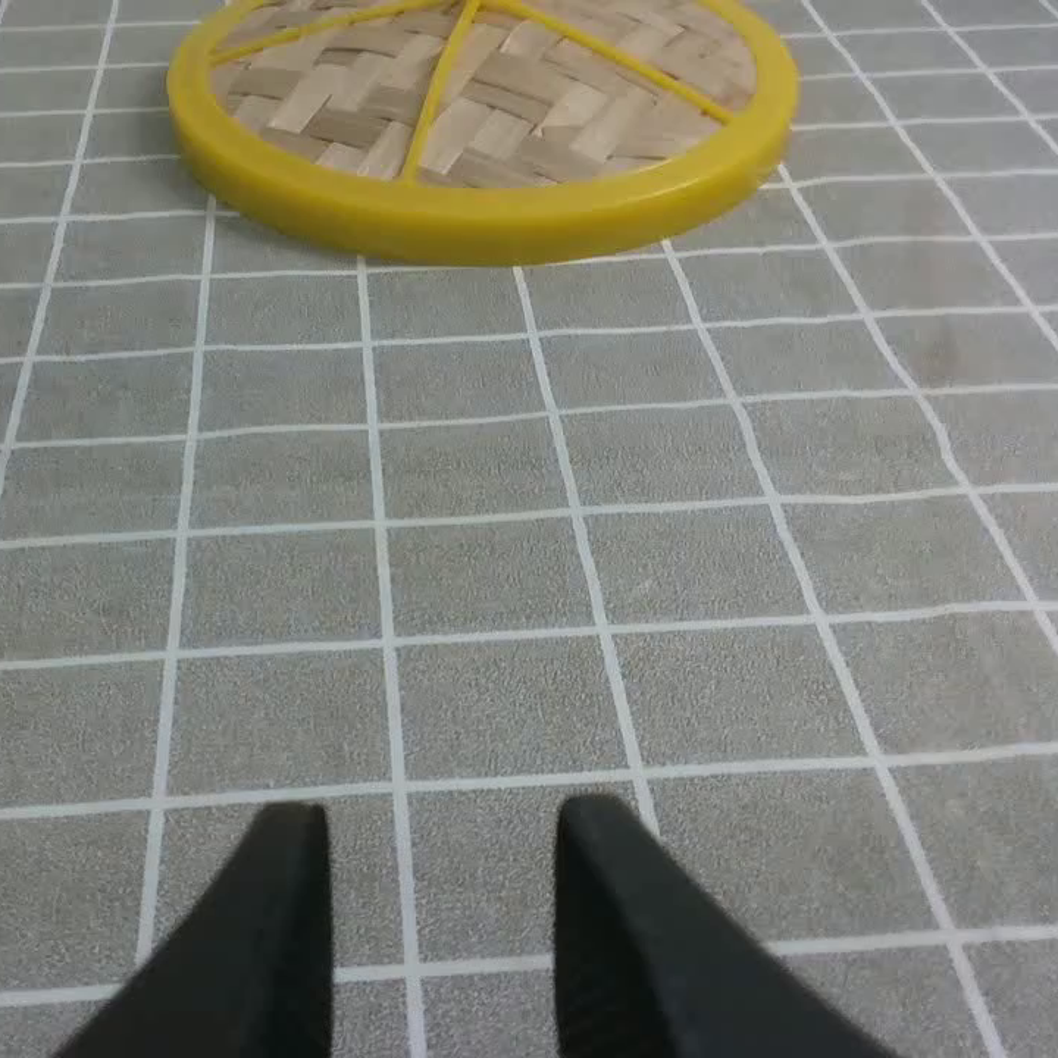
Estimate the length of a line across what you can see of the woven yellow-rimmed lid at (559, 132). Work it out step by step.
Actual size ≈ 20.6 cm
Opposite edges: (177, 132), (789, 132)
Size in the image = 789 - 177 = 612 px
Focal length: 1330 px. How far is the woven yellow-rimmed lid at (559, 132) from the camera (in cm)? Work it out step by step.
Depth = focal length × actual size / size in the image = 1330 × 20.6 / 612 = 44.8 cm
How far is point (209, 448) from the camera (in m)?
0.354
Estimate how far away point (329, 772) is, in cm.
27.4
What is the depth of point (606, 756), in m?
0.275
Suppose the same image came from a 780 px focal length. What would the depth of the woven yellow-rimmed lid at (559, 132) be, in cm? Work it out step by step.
Depth = focal length × actual size / size in the image = 780 × 20.6 / 612 = 26.3 cm
